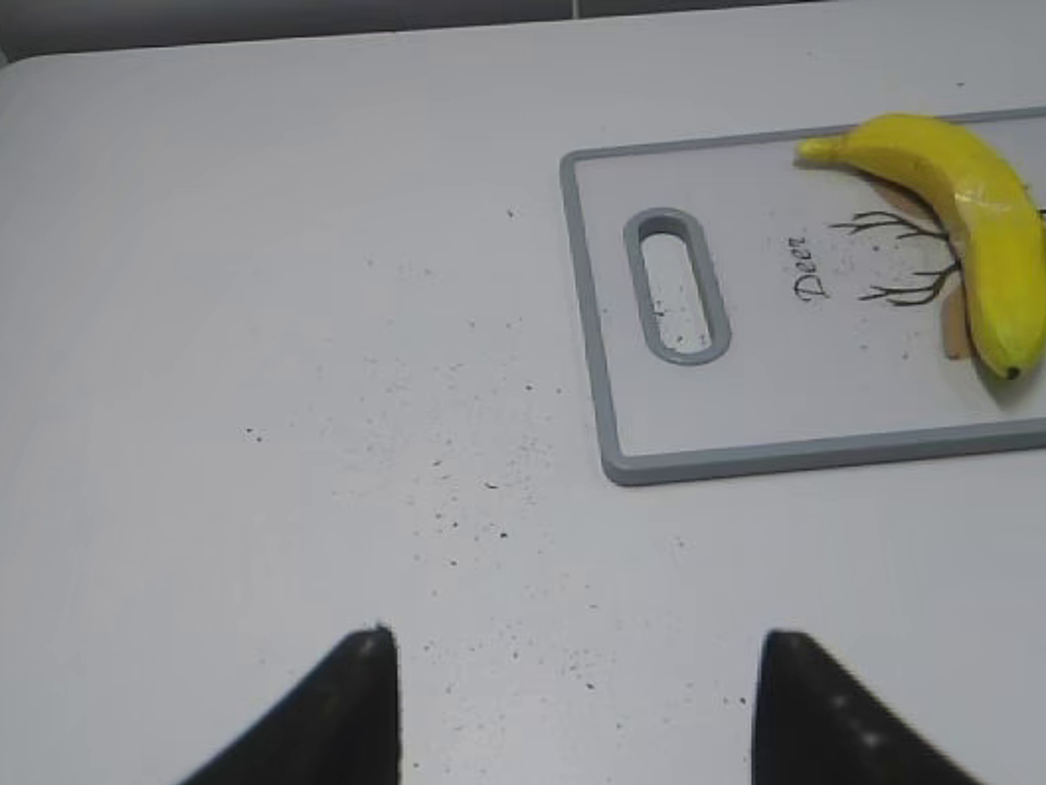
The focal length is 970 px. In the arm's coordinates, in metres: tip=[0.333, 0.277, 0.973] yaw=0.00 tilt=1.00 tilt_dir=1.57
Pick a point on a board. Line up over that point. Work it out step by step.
Board: at (604, 356)
Spot straight below the gripper: below the image
Gap right in the image: about 0.018 m
Gap up in the image: about 0.254 m
Image right, in the arm's axes = (cos(yaw), sin(yaw)) = (cos(0.00), sin(0.00)) = (1.000, 0.000)
Image up, in the arm's axes = (-sin(yaw), cos(yaw)) = (0.000, 1.000)
Move = gap right * image right + gap up * image up = 0.018 * (1.000, 0.000) + 0.254 * (0.000, 1.000) = (0.018, 0.254) m
Goal = tip + move = (0.333, 0.277) + (0.018, 0.254) = (0.351, 0.531) m
Distance to move = sqrt(0.018^2 + 0.254^2) = 0.255 m
Lined up already (within 0.02 m)? 0.255 >= 0.02, so no
